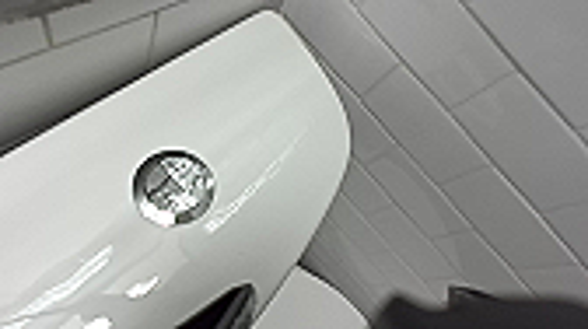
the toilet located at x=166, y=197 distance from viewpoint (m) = 0.232
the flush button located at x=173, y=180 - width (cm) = 5.5
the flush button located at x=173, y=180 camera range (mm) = 238
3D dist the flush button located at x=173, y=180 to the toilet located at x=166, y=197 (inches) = 0.6
